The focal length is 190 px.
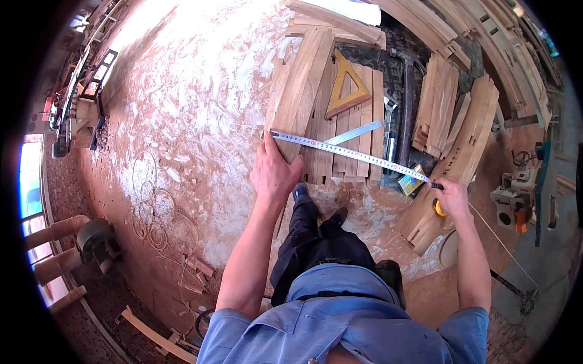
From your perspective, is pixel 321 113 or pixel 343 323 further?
pixel 321 113

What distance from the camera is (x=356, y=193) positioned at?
1233 mm

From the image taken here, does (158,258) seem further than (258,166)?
Yes

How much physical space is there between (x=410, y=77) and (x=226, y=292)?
2.423 ft

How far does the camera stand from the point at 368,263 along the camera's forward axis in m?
0.497

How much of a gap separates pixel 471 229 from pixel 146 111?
7.252 feet

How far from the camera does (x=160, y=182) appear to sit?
126.7 cm

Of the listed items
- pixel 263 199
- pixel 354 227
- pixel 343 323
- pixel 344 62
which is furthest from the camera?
pixel 354 227

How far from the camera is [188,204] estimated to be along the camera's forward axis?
1290 millimetres

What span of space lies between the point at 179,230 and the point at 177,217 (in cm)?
12.3

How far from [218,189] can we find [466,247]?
4.620 ft

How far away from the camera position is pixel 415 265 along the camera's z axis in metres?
1.244

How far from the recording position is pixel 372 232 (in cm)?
126.6

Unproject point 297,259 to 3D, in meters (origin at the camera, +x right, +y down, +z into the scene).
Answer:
(-0.027, 0.214, 0.516)

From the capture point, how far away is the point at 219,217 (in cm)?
130.0

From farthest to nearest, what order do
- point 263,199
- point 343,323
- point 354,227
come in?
point 354,227, point 263,199, point 343,323

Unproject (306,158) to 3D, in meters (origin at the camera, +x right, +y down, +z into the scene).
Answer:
(-0.001, -0.070, 0.467)

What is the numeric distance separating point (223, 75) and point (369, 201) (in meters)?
1.436

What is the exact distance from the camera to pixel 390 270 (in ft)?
1.489

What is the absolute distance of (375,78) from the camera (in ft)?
1.431

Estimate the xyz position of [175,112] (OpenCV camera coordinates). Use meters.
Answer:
(-1.073, -0.604, 1.168)

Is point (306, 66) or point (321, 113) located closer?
point (306, 66)

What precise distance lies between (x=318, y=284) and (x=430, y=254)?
1.397 meters
